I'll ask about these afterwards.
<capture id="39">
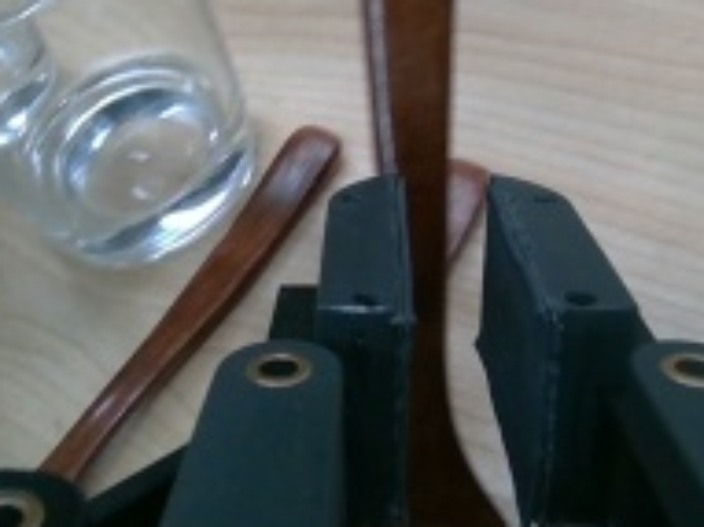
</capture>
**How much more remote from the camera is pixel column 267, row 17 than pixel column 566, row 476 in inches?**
7 in

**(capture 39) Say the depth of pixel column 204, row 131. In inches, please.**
8 in

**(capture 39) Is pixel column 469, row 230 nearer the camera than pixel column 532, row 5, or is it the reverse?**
pixel column 469, row 230

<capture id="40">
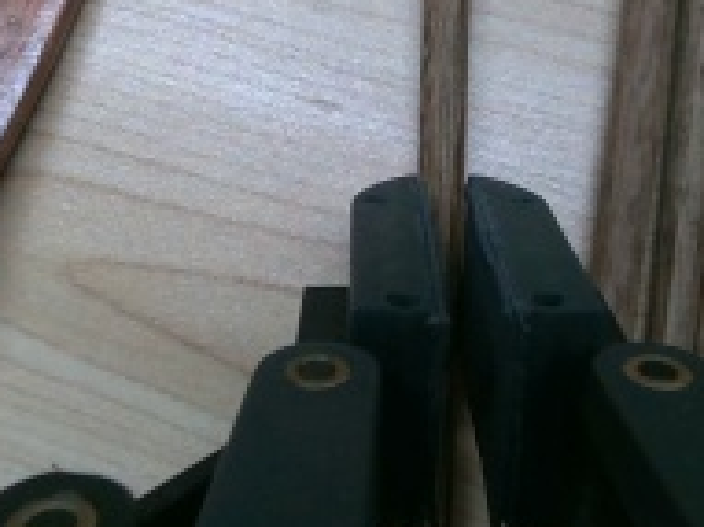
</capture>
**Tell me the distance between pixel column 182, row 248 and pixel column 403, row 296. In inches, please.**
2 in

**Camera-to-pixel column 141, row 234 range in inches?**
5 in

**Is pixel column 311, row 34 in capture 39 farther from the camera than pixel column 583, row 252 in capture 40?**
yes

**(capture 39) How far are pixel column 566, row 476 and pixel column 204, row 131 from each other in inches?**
5 in

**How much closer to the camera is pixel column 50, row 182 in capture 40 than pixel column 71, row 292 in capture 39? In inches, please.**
3 in

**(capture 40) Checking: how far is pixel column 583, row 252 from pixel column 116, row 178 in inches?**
3 in

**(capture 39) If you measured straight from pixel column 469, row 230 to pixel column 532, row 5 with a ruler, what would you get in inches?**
3 in

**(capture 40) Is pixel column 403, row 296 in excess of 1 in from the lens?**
yes

